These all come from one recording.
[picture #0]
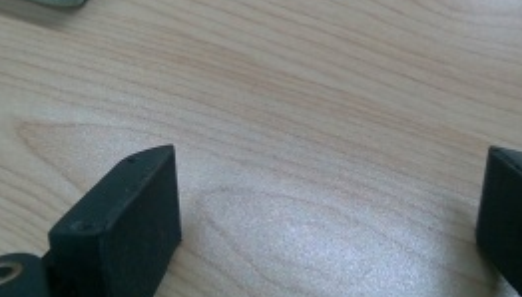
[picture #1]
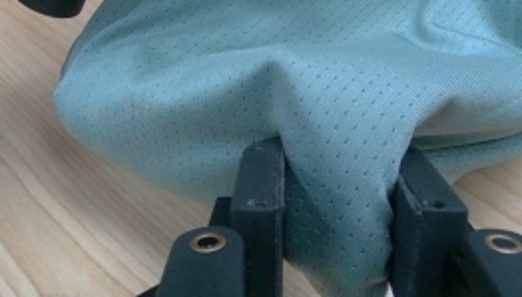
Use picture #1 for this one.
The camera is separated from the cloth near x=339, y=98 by 3 inches.
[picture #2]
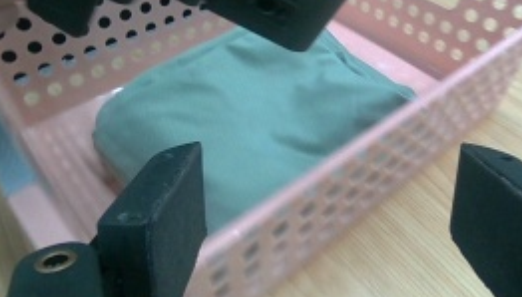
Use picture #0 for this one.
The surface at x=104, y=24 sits 6 inches from the camera.
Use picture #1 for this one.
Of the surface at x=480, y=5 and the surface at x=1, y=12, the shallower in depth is the surface at x=480, y=5.
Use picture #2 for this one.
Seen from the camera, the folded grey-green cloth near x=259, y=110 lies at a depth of 11 inches.
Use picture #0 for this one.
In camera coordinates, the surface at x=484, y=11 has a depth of 6 inches.
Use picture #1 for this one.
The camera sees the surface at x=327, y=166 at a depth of 3 inches.
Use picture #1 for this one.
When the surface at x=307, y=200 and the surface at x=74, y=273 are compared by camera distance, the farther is the surface at x=74, y=273.
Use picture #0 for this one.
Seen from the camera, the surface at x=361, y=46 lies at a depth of 5 inches.
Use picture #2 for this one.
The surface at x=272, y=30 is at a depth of 5 inches.
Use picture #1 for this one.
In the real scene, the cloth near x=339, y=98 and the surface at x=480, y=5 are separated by 3 inches, point to point.
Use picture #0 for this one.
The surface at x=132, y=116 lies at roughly 5 inches from the camera.
